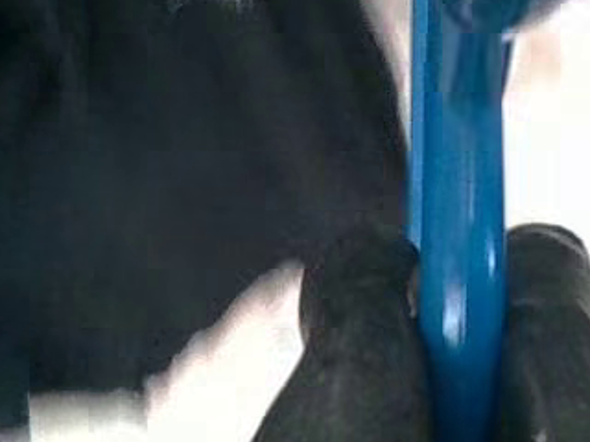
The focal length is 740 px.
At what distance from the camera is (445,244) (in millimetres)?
72

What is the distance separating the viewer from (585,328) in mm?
68

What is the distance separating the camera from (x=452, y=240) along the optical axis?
0.07 meters

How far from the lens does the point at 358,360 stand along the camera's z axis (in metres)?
0.07

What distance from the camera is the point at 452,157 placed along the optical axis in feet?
0.23

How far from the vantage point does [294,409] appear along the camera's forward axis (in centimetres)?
6.4

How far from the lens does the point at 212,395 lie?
0.83 meters

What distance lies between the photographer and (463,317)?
0.230 feet

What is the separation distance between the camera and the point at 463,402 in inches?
2.72
